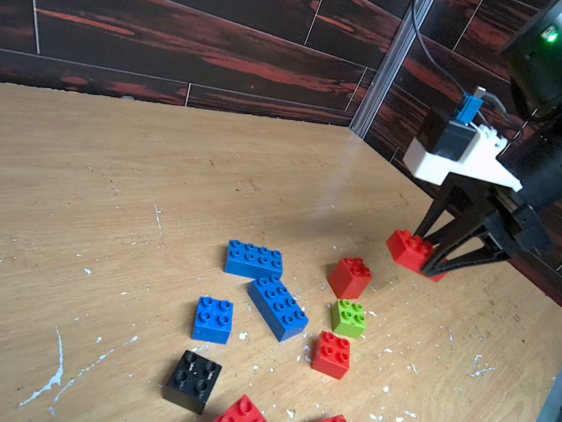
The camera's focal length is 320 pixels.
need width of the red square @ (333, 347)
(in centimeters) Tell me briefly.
About 3.4 centimetres.
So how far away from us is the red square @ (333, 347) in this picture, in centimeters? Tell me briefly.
Estimated at 31.1 centimetres.
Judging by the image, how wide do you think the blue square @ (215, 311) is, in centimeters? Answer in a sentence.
I'd say 3.1 centimetres.
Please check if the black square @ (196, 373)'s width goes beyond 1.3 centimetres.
yes
